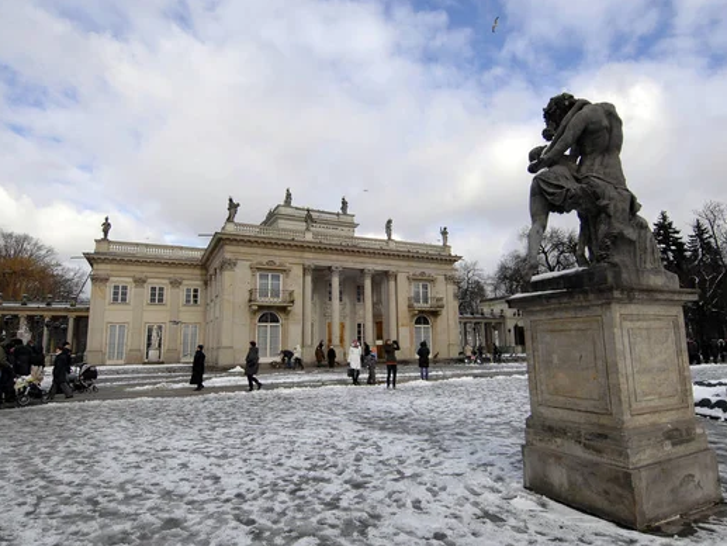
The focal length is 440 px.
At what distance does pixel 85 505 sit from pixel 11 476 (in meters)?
1.78

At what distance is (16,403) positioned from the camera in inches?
477

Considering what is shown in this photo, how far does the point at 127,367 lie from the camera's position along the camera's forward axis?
1344 inches

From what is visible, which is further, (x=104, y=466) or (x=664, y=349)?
(x=104, y=466)

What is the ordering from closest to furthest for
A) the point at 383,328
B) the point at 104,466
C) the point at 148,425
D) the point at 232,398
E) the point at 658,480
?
the point at 658,480, the point at 104,466, the point at 148,425, the point at 232,398, the point at 383,328

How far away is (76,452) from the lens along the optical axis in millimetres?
6220

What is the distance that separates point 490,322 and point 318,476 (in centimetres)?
5612

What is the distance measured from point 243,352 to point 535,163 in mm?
31516

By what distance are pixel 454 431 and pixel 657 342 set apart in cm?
389

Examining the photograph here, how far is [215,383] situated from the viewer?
62.4 feet

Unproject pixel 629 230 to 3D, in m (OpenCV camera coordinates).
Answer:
(2.37, -0.38, 3.93)

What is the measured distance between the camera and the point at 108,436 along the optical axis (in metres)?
7.29

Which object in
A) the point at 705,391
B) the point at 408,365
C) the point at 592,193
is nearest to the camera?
the point at 592,193

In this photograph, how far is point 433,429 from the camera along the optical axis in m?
7.26

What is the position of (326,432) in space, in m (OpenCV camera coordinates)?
(-0.59, 2.60, 7.21)

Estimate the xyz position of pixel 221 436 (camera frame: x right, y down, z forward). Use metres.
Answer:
(-2.27, 2.63, 7.12)

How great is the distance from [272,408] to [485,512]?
24.7 ft

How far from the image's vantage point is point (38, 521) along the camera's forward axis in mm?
3726

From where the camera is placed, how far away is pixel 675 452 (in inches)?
143

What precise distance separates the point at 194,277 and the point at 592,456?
42.1 metres

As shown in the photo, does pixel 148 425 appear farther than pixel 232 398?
No

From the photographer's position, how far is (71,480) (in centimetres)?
488

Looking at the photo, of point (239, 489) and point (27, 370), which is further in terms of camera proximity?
point (27, 370)
